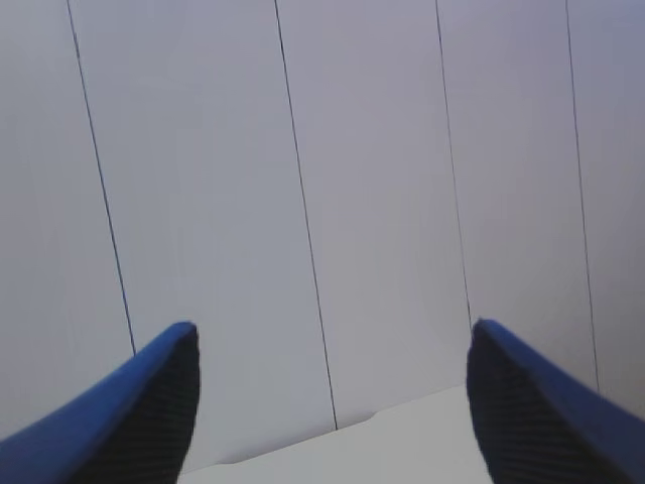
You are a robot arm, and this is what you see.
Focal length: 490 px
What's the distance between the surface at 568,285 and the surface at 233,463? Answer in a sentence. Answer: Between the surface at 568,285 and the surface at 233,463, the distance is 99.2 cm.
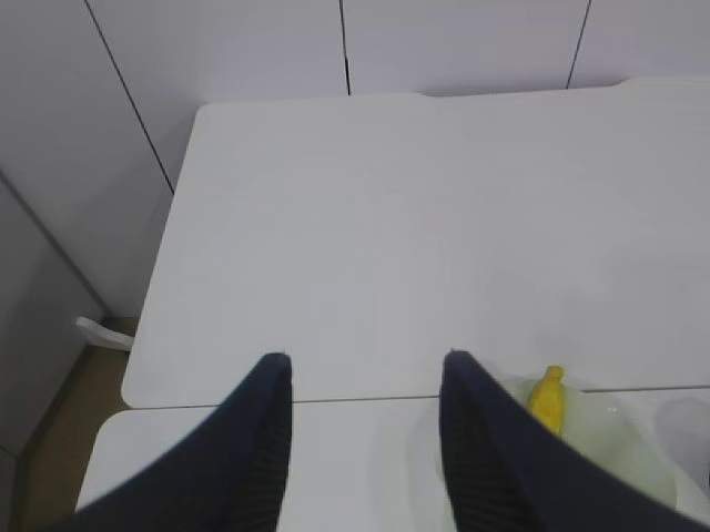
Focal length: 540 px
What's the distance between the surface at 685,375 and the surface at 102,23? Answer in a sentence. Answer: Between the surface at 685,375 and the surface at 102,23, the distance is 98.7 cm.
